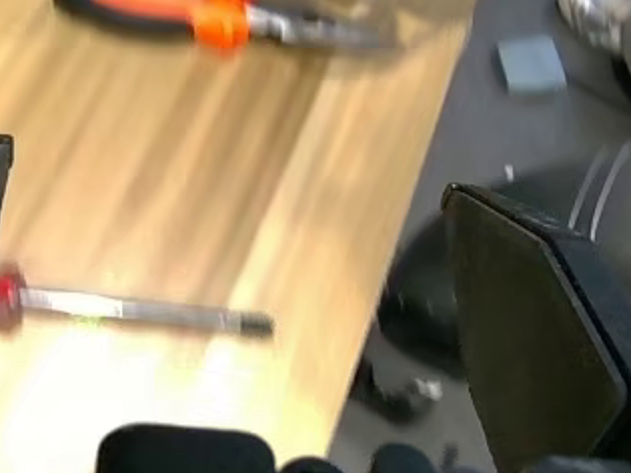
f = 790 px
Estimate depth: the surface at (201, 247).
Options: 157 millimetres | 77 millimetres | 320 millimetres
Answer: 320 millimetres
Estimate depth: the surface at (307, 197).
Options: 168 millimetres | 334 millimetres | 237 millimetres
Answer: 334 millimetres
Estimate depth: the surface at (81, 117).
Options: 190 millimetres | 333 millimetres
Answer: 333 millimetres
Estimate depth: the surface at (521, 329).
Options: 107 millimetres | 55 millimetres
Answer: 107 millimetres
